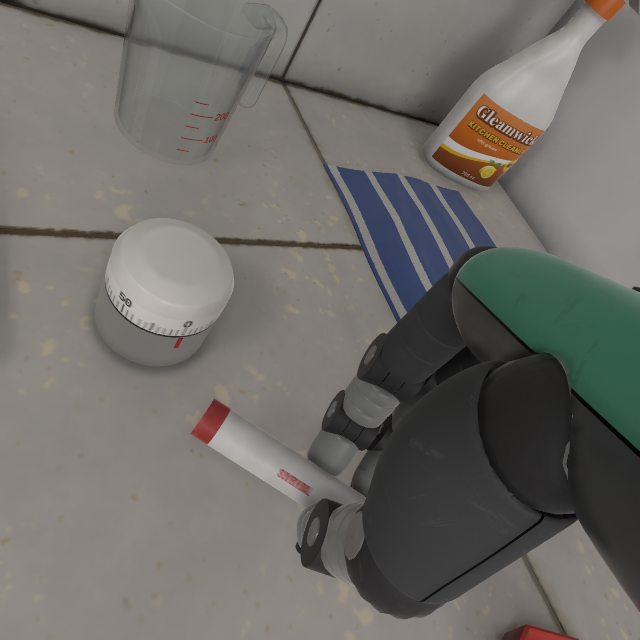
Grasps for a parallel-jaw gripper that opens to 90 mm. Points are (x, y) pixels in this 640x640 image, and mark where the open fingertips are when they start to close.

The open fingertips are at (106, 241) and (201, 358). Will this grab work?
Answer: Yes

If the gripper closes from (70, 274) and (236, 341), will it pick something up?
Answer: Yes

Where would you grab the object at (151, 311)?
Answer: [[86, 261], [236, 324]]

